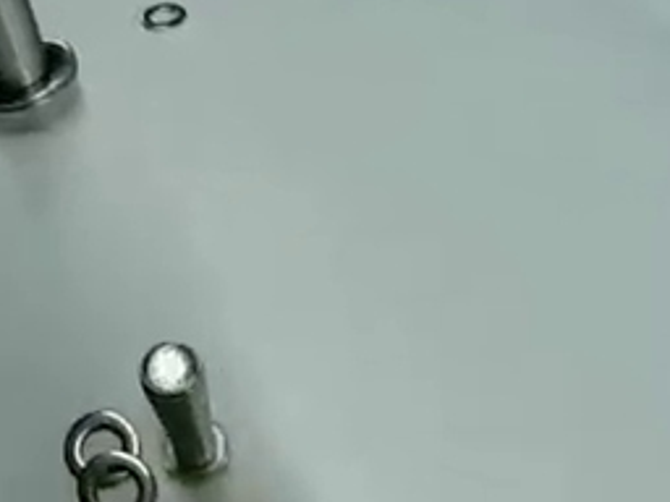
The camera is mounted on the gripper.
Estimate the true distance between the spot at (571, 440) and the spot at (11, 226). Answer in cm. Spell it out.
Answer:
Eighteen centimetres.
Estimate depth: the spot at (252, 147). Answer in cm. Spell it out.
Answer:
Eighteen centimetres.
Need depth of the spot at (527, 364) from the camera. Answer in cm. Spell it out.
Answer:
Fifteen centimetres.
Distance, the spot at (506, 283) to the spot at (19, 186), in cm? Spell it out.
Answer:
Sixteen centimetres.
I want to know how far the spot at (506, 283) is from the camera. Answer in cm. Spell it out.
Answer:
Seventeen centimetres.
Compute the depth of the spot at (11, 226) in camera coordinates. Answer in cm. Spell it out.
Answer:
Fifteen centimetres.
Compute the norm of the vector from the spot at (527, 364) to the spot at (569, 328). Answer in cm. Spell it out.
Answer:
Two centimetres.
